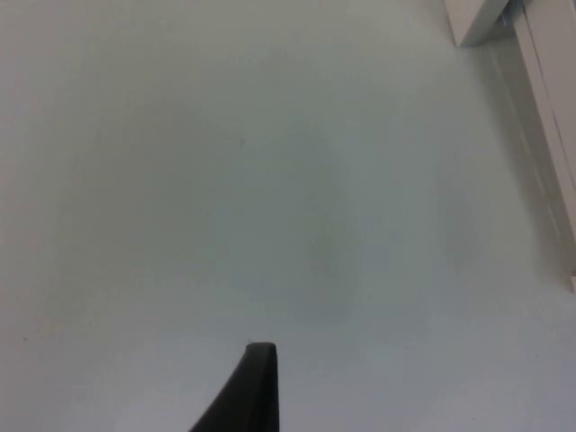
Distance, the point at (324, 175) to the point at (407, 204) in mm? Reply in plain English.
=> My estimate is 54 millimetres.
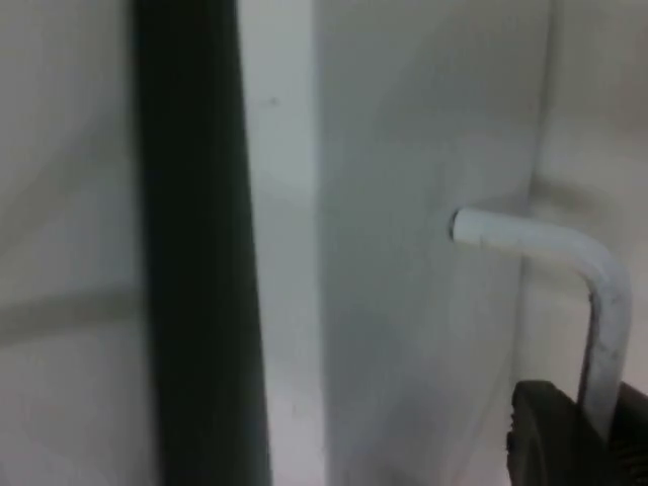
Distance, the point at (631, 162) to the point at (535, 451) in mm? Reply in plain English.
=> My estimate is 65 millimetres.
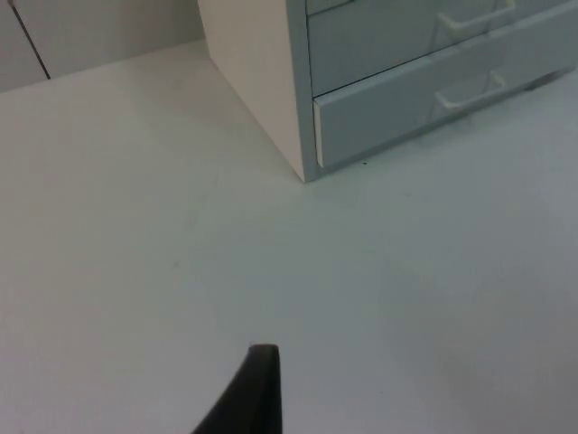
Distance, the point at (242, 39) to the point at (136, 109) in mm? Reply in plain English.
=> My estimate is 178 millimetres.
